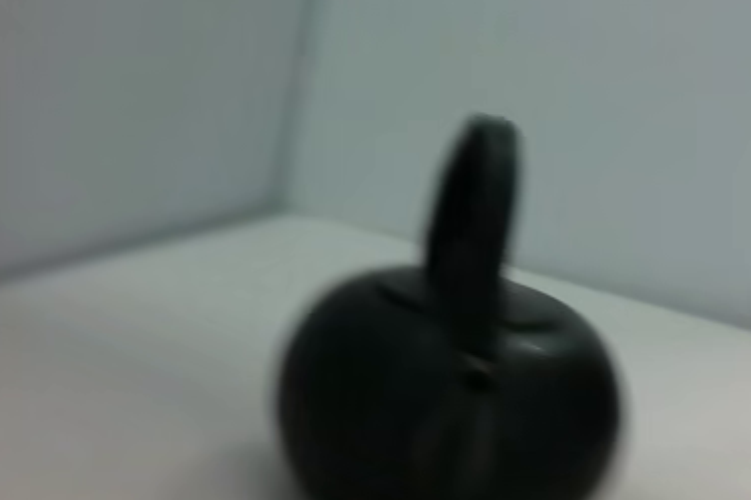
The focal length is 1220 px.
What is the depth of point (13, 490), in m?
0.43
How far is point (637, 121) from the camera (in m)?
0.85
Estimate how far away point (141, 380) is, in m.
0.55
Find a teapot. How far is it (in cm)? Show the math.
Location: (450, 400)
Edge pixels: (364, 274), (604, 475)
Apparent size = sqrt((604 - 364)**2 + (475 - 274)**2) = 313 px
Actual size ~ 10.7 cm
Depth = focal length * actual size / apparent size = 1220 * 10.7 / 313 = 41.7 cm
